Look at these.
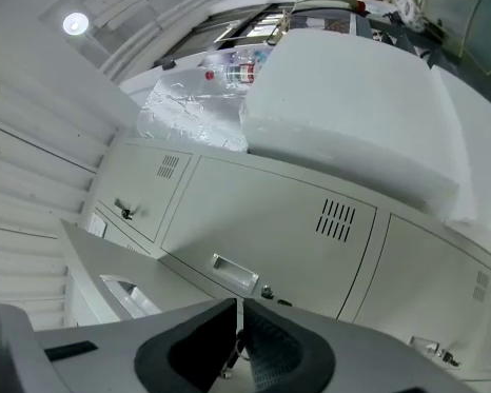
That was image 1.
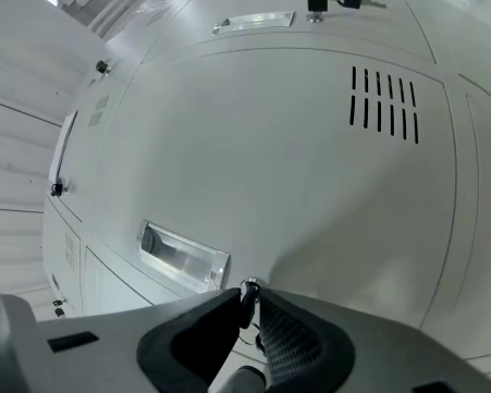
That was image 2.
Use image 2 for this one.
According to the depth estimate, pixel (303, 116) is 11.9 centimetres from the camera.
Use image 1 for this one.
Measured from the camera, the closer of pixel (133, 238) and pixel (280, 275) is pixel (280, 275).
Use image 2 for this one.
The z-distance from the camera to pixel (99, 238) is 18.8 centimetres.
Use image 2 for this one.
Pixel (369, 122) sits 10.2 centimetres from the camera.
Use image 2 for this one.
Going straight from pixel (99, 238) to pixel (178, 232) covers 15.9 centimetres.
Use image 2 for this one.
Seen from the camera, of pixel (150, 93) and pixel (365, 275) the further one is pixel (150, 93).
